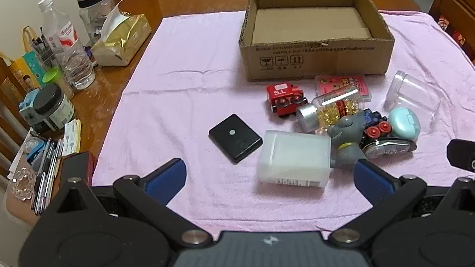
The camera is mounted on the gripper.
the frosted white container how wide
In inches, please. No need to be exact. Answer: 3
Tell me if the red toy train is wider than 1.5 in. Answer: yes
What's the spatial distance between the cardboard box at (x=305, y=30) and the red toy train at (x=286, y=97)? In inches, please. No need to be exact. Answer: 8
